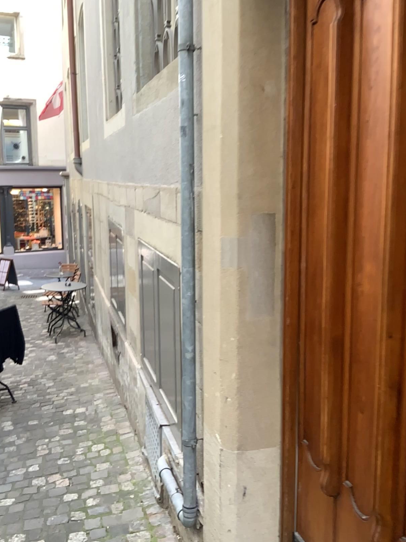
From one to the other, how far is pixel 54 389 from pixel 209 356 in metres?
3.41

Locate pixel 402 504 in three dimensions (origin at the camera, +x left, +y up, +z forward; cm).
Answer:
(-48, -56, 134)

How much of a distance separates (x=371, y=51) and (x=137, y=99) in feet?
7.06

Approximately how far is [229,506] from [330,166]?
1194 mm

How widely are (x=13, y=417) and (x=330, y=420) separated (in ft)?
11.1

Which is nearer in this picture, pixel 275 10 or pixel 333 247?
pixel 333 247

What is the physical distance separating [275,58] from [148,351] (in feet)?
6.43

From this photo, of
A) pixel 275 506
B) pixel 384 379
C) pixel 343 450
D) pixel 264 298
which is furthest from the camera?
pixel 275 506

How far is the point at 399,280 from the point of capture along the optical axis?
49.6 inches

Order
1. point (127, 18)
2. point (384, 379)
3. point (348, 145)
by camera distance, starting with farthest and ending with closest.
point (127, 18) → point (348, 145) → point (384, 379)

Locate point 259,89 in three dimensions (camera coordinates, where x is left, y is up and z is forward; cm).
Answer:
(-18, 56, 167)

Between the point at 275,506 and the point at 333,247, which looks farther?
the point at 275,506

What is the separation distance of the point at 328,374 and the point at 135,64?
2.52m

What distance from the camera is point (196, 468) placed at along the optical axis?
220 centimetres

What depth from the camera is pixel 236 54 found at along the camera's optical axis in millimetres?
1634

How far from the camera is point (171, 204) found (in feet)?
7.84

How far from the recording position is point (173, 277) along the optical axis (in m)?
2.42

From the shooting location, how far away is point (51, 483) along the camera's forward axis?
125 inches

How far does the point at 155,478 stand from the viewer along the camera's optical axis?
2.88 meters

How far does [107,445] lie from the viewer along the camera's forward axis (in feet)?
11.9

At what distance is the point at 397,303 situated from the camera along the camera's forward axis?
50.0 inches

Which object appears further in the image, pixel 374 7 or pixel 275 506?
pixel 275 506

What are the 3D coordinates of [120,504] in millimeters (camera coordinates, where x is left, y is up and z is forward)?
(430, -1207, 2848)
